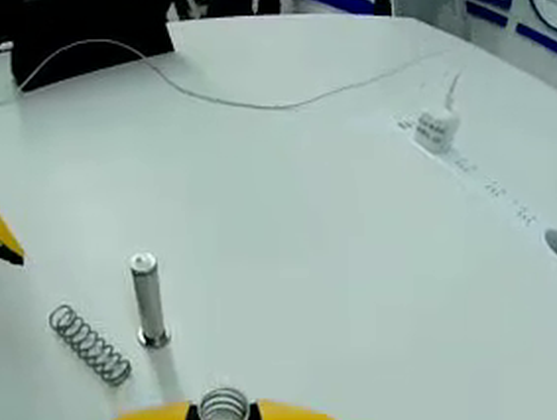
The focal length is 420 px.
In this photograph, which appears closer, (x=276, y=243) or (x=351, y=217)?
(x=276, y=243)

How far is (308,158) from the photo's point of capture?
0.36 metres

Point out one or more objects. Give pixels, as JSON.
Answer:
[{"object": "seated spring", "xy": [219, 415]}]

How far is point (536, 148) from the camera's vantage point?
461 mm

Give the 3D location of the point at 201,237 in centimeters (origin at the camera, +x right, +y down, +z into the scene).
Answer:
(-5.0, 1.8, 26.6)

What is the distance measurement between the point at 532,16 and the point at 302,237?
2084mm

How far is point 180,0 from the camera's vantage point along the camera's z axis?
2075 mm

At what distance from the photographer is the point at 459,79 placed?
2.053ft

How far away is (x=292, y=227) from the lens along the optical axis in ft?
0.93

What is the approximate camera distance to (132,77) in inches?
18.31

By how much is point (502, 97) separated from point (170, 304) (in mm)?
627

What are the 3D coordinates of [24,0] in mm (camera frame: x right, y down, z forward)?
(-268, -230, 346)

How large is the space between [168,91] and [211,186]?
188 millimetres

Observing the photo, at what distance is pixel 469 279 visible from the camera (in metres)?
0.27

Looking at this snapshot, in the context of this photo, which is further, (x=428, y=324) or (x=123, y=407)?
(x=428, y=324)

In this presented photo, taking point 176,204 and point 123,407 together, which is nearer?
point 123,407

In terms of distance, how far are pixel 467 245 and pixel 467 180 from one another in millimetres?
99

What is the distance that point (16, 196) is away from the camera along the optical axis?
0.27m
